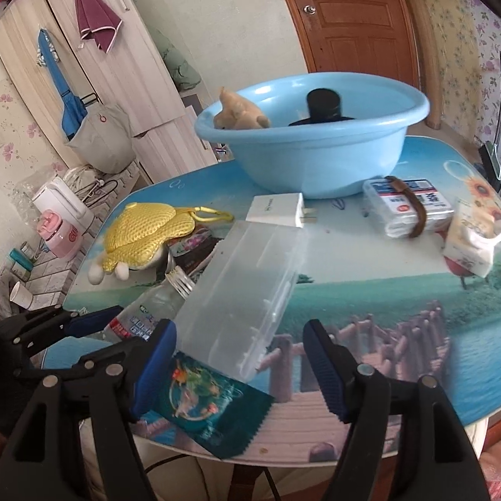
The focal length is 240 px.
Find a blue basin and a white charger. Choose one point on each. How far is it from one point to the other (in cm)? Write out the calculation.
Blue basin: pixel (322, 160), depth ≈ 16.2 cm
White charger: pixel (284, 209), depth ≈ 19.0 cm
Offset in the image plane ≈ 4.3 cm
Depth offset = 19.0 − 16.2 = 2.8 cm
Straight-line distance = √(offset in the image plane² + depth offset²) = √(4.3² + 2.8²) = 5.1 cm
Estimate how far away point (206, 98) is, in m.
1.321
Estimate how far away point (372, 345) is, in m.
0.125
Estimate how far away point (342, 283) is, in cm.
16.0
